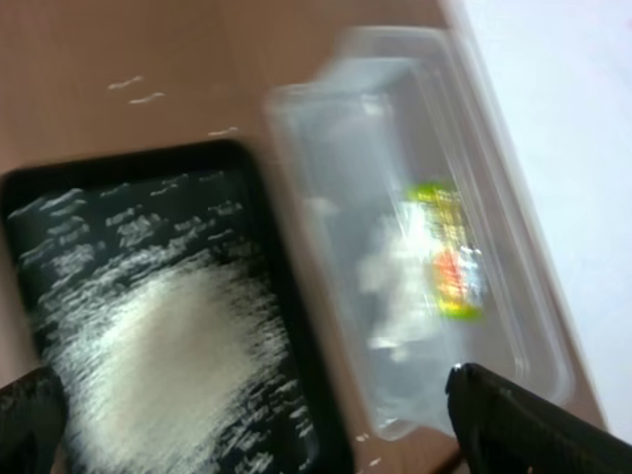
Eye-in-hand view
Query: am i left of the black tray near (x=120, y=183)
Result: no
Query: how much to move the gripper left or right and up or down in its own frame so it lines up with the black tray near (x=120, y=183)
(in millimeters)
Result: 94 mm to the left and 27 mm down
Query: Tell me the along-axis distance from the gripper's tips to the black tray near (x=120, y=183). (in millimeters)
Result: roughly 219 mm
